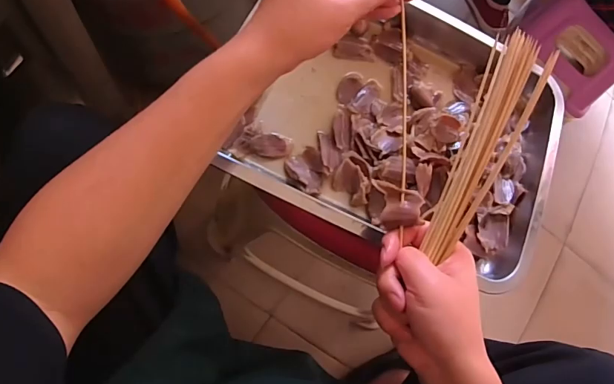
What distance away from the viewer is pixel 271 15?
0.991ft

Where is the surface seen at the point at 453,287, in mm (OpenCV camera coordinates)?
(106, 71, 317)

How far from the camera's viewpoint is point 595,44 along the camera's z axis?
0.799m

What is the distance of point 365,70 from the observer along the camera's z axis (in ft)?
1.564

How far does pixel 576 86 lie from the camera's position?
0.892 m

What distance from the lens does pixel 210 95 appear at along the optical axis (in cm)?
30.1

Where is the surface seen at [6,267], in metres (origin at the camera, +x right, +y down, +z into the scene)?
(-0.206, 0.058, 0.262)

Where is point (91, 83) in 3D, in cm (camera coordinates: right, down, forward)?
(-30.1, -14.6, 57.5)

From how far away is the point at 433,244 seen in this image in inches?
13.34

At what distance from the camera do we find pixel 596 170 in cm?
108.1

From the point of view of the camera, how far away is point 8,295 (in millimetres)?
246

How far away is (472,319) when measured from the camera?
1.037 feet
